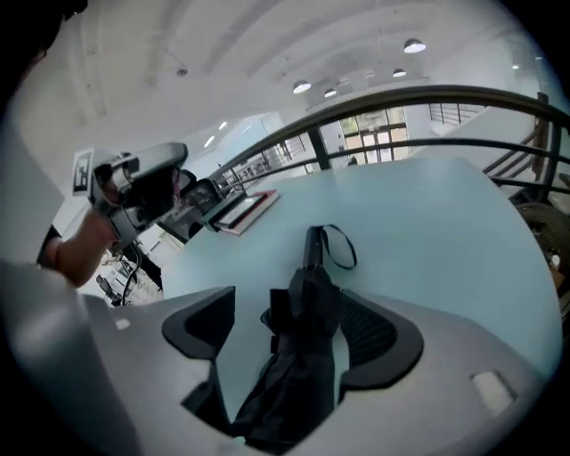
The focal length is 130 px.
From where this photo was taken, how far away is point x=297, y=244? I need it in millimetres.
298 mm
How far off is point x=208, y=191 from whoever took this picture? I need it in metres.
1.005 m
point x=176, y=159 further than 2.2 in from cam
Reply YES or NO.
YES
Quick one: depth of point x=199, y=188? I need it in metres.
0.951 m
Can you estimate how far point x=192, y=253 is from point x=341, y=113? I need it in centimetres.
89.2 cm
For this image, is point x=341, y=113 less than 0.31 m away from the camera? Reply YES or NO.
NO
